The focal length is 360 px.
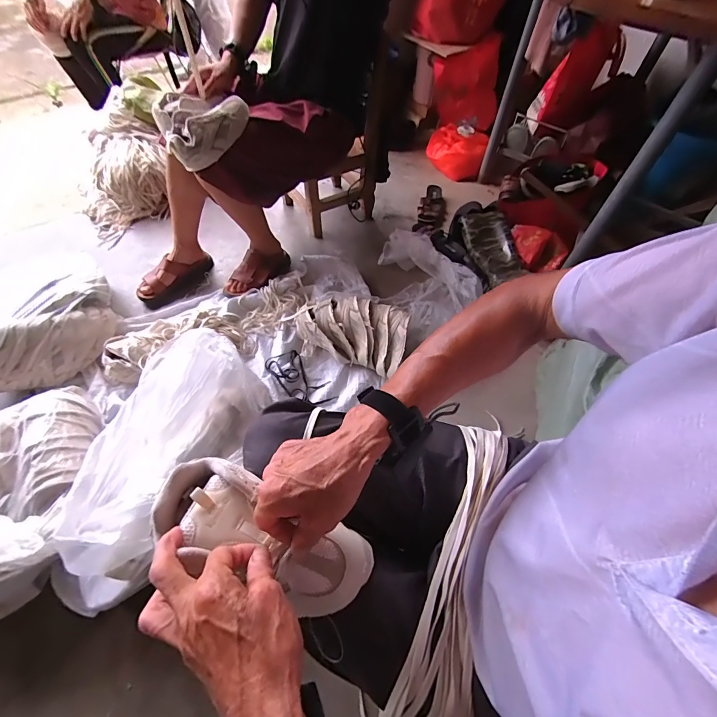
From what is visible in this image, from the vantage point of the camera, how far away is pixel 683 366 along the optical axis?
0.22 metres

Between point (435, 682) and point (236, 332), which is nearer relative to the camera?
point (435, 682)

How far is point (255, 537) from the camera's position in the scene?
351 millimetres

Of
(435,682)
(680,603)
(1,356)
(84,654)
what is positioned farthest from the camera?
(1,356)

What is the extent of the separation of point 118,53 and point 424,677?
2.33 m

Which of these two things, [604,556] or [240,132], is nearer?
[604,556]

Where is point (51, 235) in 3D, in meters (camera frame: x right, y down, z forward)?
(-1.137, -0.455, 1.347)

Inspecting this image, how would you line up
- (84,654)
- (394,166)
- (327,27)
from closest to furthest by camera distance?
(84,654), (327,27), (394,166)

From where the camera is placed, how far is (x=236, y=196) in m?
0.98

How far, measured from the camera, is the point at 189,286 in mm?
1269

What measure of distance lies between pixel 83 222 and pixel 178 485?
1.52 metres

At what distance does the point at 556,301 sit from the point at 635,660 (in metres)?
0.25

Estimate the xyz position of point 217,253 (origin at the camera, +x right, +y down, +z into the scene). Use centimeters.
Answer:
(-51.7, -38.6, 133.2)

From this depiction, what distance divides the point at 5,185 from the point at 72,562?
76.33 inches

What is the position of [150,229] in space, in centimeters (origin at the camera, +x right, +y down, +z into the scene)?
(-81.7, -50.8, 143.4)

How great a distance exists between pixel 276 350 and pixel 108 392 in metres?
0.46

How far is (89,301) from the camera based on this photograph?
103.6 centimetres

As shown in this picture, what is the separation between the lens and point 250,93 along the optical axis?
3.484 feet

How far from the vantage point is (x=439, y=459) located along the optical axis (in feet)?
1.43

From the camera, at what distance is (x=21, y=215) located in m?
1.57

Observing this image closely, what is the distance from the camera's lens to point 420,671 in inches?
13.45

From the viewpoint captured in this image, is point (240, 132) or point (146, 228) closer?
point (240, 132)

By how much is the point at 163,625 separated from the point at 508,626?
26.9cm
